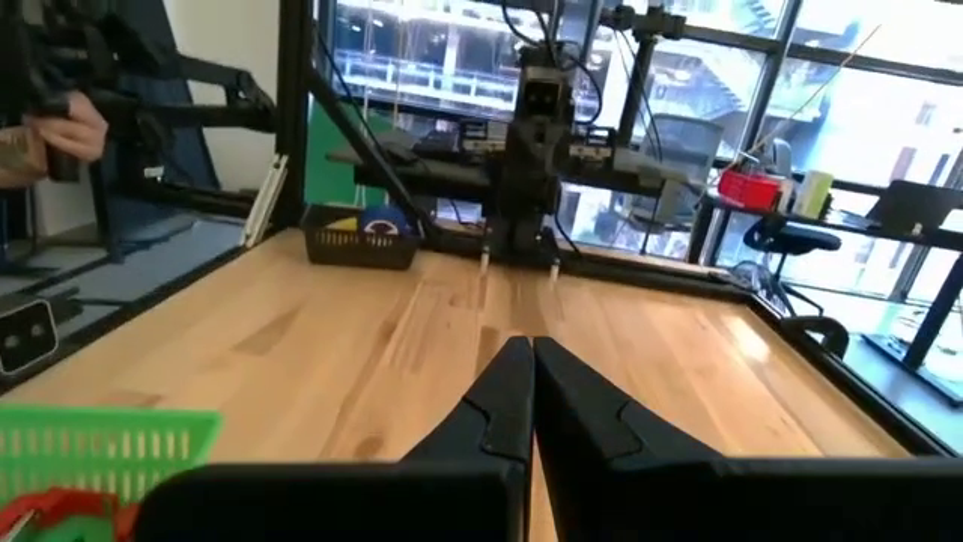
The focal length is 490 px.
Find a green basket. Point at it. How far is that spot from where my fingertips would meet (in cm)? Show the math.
Where the fingertips would meet: at (540, 353), depth ≈ 10.9 cm
Green basket: at (112, 450), depth ≈ 25.7 cm
Forward = object depth - fingertip depth = 25.7 - 10.9 = 14.8 cm
Right of the fingertips ≈ -21.4 cm
Down from the fingertips ≈ 7.8 cm
Distance = √(forward² + right² + down²) = √(14.8² + (-21.4)² + 7.8²) = 27.2 cm
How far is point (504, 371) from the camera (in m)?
0.085
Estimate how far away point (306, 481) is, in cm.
3.5
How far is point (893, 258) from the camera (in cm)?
341.7
